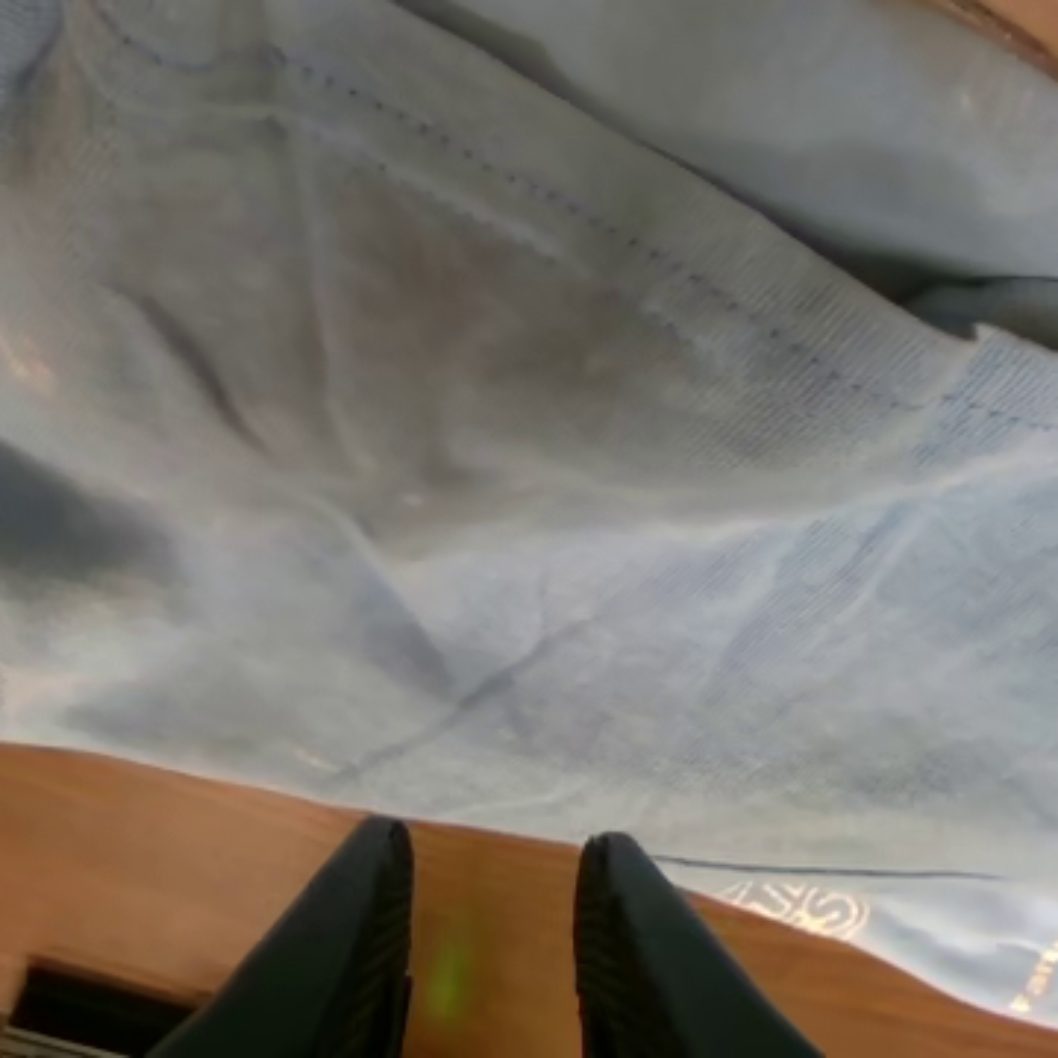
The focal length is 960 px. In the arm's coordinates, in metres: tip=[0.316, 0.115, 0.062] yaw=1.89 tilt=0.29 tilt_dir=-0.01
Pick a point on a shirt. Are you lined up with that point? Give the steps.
Shirt: at (527, 442)
Spot straight below the gripper: (539, 454)
Error right in the picture ≈ 0.000 m
Error up in the picture ≈ 0.016 m
Picture right, in the arm's axes = (cos(yaw), sin(yaw)) = (cos(1.89), sin(1.89)) = (-0.314, 0.949)
Picture up, in the arm's axes = (-sin(yaw), cos(yaw)) = (-0.949, -0.314)
Move = error right × picture right + error up × picture up = 0.000 × (-0.314, 0.949) + 0.016 × (-0.949, -0.314) = (-0.015, -0.005) m
New position = tip + move = (0.316, 0.115) + (-0.015, -0.005) = (0.301, 0.110) m
Distance to move = √((-0.015)² + (-0.005)²) = 0.016 m
Lined up (within 0.02 m)? 0.016 < 0.02, so yes
